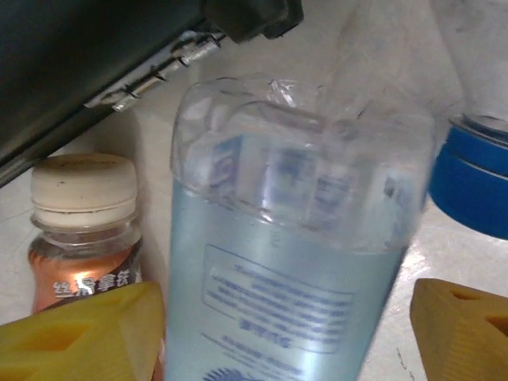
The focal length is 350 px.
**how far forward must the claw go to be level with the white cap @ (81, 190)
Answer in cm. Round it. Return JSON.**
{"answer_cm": 3}

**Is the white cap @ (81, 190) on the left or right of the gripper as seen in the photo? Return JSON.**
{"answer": "left"}

